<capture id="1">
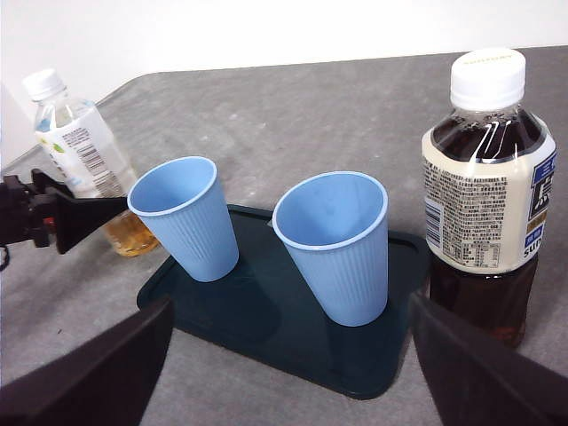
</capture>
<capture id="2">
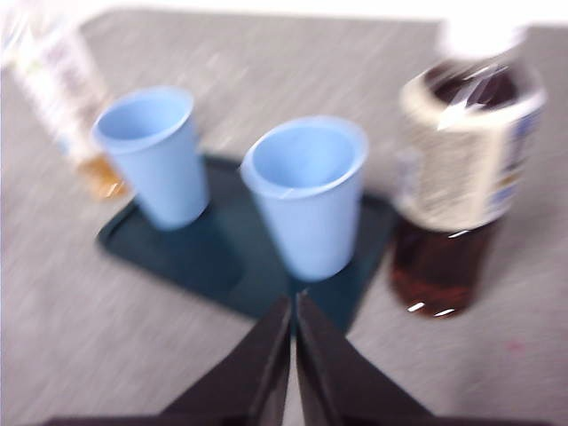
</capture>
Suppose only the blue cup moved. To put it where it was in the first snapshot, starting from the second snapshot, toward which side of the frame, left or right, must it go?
Right.

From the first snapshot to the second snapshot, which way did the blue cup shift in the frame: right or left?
Left.

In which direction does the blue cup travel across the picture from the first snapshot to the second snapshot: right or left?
Left.

